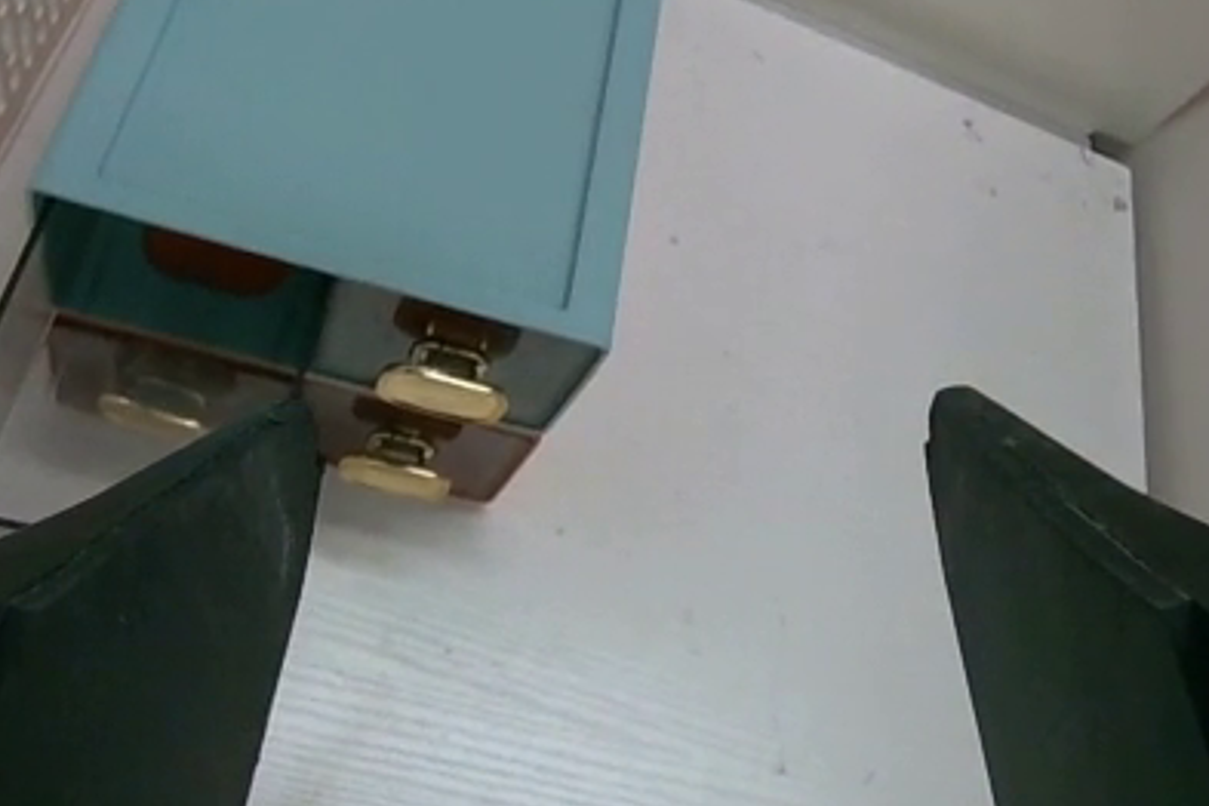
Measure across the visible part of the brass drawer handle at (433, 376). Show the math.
Actual span: about 3.4 cm
Opposite edges: (393, 366), (506, 396)
Apparent span = sqrt((506 - 393)^2 + (396 - 366)^2) = 117 px
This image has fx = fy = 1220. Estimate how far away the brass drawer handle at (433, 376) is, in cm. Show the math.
Depth = focal length * actual span / apparent span = 1220 * 3.4 / 117 = 35.5 cm
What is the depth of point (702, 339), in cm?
54.6
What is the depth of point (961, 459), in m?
0.132
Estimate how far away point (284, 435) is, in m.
0.136
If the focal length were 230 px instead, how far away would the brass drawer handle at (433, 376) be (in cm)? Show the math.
Depth = focal length * actual span / apparent span = 230 * 3.4 / 117 = 6.7 cm
